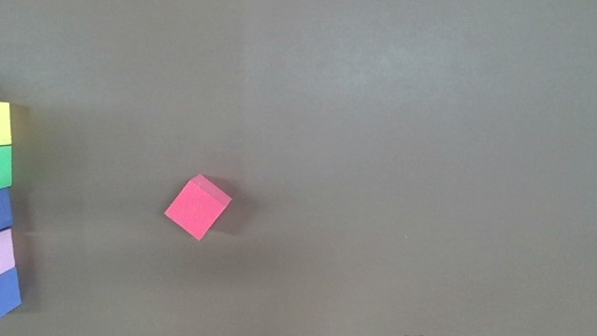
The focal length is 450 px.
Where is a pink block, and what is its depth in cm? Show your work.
Pixel: (198, 205)
Edges: (182, 226), (214, 184)
Span in the image = √((214 - 182)² + (226 - 184)²) = 53 px
Real span ≈ 7.3 cm
Depth = focal length · real span / span in the image = 450 · 7.3 / 53 = 62.0 cm
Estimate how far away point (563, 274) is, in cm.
67.1
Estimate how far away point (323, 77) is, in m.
0.630
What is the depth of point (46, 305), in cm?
68.3
